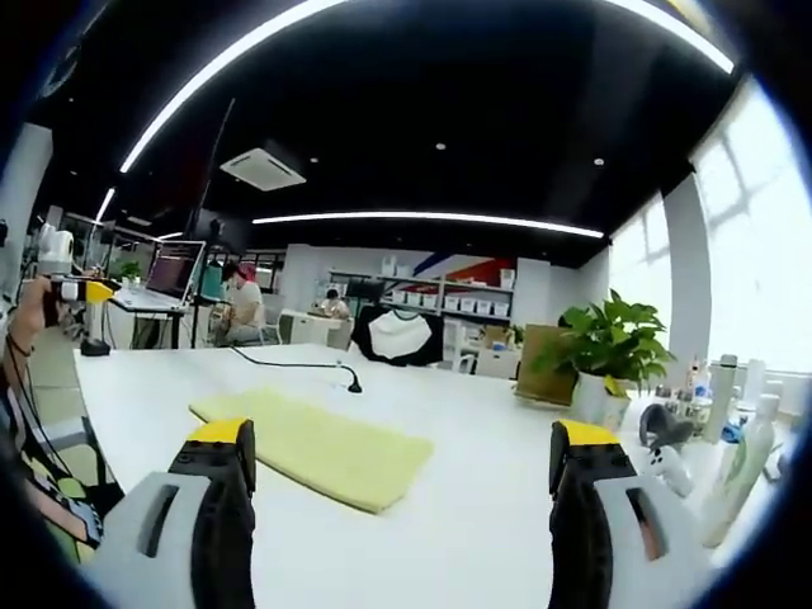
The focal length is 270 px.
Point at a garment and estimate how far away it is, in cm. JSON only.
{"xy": [393, 336], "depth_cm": 133.1}
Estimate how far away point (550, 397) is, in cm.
75.3
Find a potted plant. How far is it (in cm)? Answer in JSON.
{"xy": [613, 348], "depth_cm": 51.4}
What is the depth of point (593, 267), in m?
3.962
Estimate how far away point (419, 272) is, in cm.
552.1
